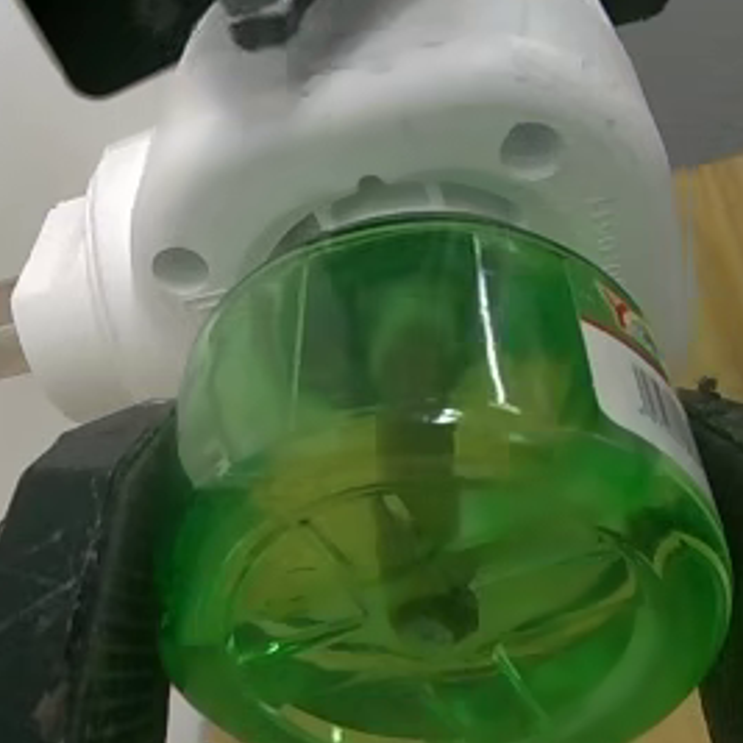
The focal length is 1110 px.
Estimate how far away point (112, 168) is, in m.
0.116
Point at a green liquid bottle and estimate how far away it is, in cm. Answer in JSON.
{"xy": [446, 566], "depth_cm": 7.9}
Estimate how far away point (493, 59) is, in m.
0.092
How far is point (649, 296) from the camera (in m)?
0.107
